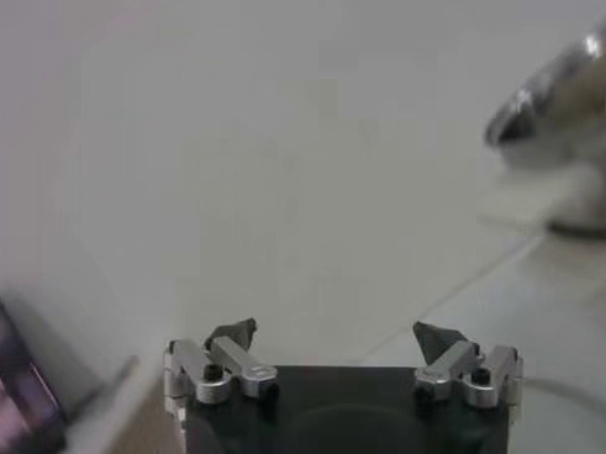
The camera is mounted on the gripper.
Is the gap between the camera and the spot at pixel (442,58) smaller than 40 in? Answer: Yes.
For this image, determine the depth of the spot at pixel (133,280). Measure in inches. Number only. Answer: 24.8
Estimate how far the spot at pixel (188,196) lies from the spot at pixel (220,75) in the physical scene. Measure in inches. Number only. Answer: 6.9
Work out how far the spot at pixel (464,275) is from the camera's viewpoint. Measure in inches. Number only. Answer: 23.2
